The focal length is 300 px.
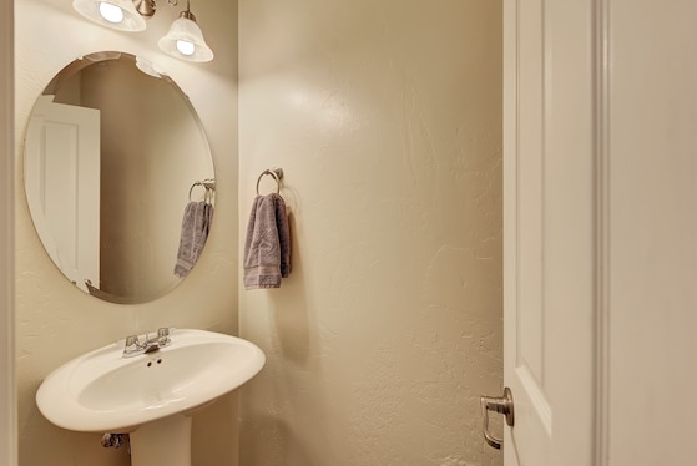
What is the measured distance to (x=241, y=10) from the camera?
1.44 m

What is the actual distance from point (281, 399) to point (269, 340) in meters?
0.25

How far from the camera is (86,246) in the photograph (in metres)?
1.04

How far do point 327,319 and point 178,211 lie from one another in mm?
766

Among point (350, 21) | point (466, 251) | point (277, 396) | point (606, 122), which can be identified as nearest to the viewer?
point (606, 122)

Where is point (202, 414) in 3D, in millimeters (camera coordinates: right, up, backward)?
(-646, -799, -1364)

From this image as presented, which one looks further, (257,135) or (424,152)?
(257,135)

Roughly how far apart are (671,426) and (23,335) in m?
1.39

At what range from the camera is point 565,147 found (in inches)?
12.6

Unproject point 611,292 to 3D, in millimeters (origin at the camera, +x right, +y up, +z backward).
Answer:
(222, -49, -256)

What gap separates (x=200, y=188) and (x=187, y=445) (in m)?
0.97

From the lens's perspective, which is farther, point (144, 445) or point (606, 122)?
point (144, 445)

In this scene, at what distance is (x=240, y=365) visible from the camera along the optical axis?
3.62 feet

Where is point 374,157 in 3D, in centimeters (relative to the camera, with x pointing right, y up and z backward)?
(9, 27, -108)

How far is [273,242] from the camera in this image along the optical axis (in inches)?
48.6

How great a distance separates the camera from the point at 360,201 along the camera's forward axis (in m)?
1.12

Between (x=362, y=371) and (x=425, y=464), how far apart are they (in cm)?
34

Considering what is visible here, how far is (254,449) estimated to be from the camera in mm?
1444

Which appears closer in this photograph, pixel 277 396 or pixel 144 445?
pixel 144 445

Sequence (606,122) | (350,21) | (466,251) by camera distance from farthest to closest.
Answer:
1. (350,21)
2. (466,251)
3. (606,122)

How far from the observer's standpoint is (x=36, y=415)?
0.94 meters

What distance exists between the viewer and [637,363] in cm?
23

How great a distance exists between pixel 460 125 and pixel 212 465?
1.75 m
